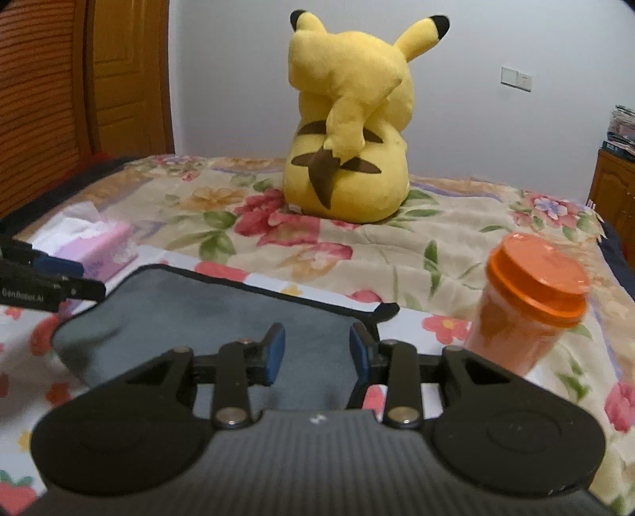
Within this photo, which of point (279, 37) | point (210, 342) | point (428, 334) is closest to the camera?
point (210, 342)

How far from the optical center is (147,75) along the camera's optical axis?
123.6cm

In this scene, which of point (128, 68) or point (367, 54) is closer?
point (367, 54)

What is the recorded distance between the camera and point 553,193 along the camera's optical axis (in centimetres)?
118.2

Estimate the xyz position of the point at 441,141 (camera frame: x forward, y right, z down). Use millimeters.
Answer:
(1272, 591, -579)

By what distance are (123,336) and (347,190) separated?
1.249 feet

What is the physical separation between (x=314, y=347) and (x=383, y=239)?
0.265m

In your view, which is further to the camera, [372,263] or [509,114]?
[509,114]

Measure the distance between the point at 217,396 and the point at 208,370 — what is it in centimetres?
2.6

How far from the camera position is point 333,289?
35.7 cm

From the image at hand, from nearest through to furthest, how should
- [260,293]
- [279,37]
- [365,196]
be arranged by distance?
[260,293], [365,196], [279,37]

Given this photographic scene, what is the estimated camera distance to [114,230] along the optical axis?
1.050 feet

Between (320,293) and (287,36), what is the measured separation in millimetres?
1454

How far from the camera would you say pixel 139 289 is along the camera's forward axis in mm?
292

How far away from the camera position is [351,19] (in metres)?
1.053

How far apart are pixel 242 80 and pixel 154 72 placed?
1.896ft

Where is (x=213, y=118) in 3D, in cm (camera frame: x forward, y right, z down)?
(151.6, -63.1, -83.6)

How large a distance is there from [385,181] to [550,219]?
0.464 m

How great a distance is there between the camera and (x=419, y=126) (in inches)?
49.76

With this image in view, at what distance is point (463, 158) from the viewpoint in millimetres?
1276

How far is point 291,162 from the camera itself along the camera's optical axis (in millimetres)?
501

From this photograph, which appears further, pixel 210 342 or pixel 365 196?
pixel 365 196

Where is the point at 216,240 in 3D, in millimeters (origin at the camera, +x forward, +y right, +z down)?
(455, -168, -32)
